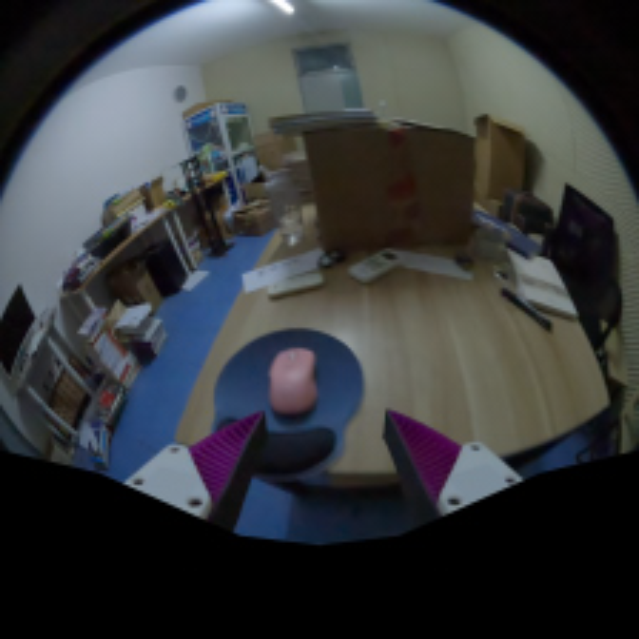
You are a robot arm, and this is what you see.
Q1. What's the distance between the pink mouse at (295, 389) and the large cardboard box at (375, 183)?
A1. ~17.8 inches.

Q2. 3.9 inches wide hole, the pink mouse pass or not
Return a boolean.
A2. True

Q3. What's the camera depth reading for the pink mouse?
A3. ~12.2 inches.

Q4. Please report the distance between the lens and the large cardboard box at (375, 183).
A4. ~19.1 inches.

